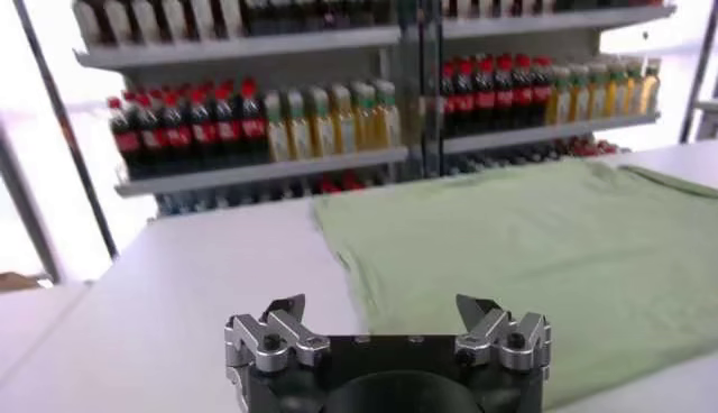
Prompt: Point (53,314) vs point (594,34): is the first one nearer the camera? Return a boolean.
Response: true

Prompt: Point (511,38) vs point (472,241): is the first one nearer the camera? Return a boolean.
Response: false

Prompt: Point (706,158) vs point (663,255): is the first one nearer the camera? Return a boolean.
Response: false

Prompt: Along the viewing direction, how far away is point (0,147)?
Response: approximately 58.9 inches

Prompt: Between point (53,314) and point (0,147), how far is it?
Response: approximately 65.9 inches

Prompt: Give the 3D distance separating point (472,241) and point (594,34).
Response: approximately 51.4 inches

